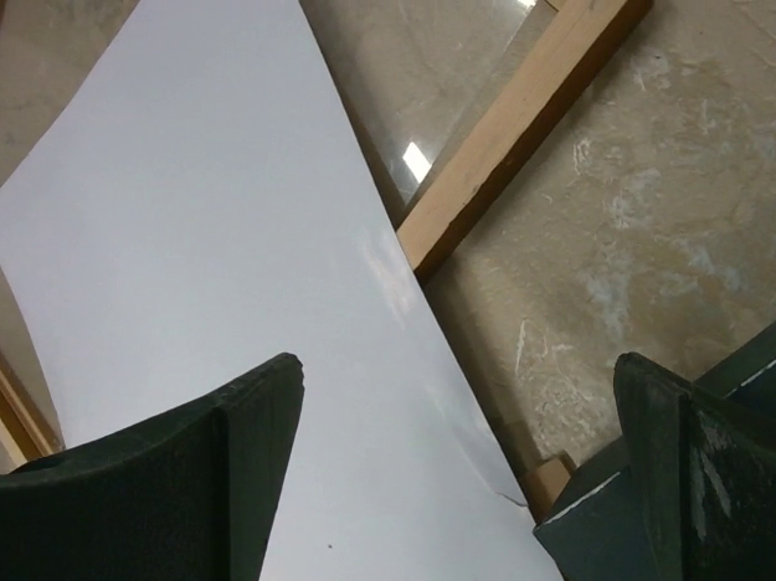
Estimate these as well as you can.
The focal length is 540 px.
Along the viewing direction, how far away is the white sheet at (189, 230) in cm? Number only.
27.4
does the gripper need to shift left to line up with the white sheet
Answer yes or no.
yes
